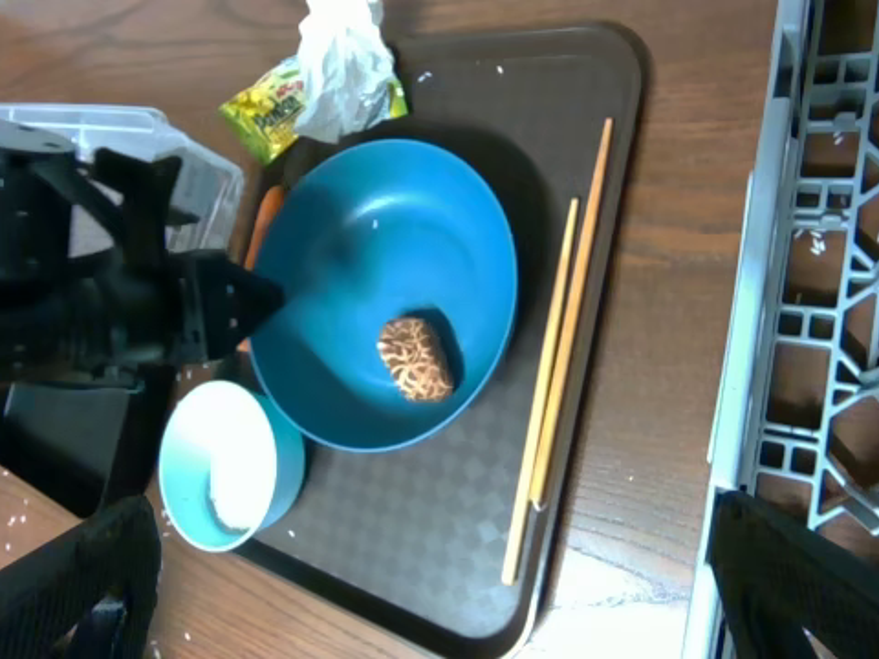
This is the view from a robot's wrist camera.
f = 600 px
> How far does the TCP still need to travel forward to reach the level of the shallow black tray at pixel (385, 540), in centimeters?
I'd say 23.5 centimeters.
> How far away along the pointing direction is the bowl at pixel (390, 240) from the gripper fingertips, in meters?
Close to 0.348 meters.
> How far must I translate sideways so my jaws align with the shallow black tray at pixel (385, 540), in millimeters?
Maybe 38 millimeters left.
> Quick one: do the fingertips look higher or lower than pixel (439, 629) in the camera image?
In the camera image, the fingertips appear higher than pixel (439, 629).
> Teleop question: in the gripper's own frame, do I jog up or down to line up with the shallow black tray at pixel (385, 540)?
In the gripper's own frame, pointing straight at the shallow black tray at pixel (385, 540) requires the gripper to move down.
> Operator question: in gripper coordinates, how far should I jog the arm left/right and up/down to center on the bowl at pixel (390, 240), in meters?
In the end effector's frame, pointing the fingers straight at the bowl at pixel (390, 240) calls for a shift of 0.038 meters left and 0.052 meters down.
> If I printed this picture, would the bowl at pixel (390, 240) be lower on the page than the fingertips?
No.
